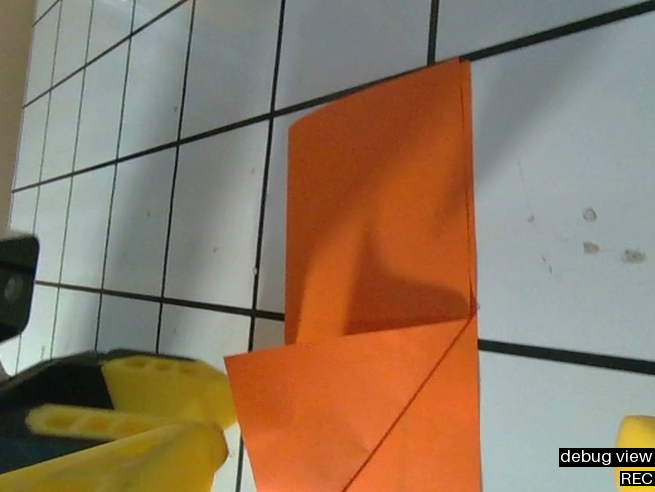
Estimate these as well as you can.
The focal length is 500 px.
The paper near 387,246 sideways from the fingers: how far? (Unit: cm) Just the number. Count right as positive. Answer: -0.7
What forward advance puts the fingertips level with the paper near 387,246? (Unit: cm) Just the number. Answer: 10.7
